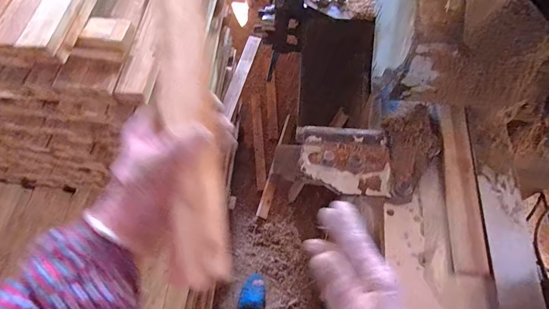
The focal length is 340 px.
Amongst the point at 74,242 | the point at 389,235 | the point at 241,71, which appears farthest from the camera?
the point at 241,71

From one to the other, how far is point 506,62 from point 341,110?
63.8cm

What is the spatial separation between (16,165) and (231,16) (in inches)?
54.92

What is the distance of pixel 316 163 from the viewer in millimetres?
567

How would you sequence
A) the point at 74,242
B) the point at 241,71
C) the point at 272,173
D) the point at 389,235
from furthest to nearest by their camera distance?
the point at 272,173 > the point at 241,71 > the point at 389,235 > the point at 74,242

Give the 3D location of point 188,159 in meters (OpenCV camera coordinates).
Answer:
(-0.076, 0.004, 0.302)

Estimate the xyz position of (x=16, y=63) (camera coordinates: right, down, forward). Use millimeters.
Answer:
(-345, -121, 455)

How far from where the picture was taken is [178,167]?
0.299 m

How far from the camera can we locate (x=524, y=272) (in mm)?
477

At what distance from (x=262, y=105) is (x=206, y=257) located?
4.433 feet

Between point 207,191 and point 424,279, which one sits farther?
point 424,279

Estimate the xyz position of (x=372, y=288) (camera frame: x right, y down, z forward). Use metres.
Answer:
(0.089, 0.121, 0.308)

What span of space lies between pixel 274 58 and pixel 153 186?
718mm

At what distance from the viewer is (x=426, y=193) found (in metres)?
0.558

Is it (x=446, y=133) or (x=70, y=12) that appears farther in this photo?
(x=446, y=133)

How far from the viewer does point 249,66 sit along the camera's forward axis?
3.505 feet

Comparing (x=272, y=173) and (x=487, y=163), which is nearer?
(x=487, y=163)

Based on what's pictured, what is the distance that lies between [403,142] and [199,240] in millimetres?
395

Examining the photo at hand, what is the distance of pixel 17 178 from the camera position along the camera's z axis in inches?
40.68

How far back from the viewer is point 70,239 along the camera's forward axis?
0.300 m

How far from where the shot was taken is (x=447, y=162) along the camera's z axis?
56.4 cm

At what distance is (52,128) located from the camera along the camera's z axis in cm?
66.3

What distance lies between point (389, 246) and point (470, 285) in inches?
4.72
